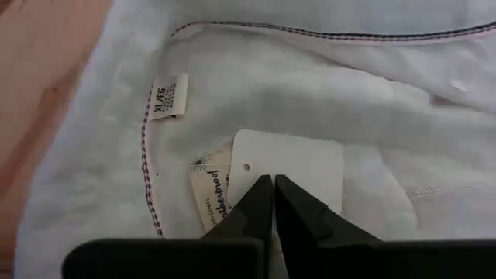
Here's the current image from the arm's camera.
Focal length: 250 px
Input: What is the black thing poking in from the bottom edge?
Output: The gripper
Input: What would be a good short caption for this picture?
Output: Gripper over a white garment with tags
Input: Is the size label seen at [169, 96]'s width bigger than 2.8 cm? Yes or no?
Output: no
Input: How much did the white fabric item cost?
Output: Can't tell from the photo
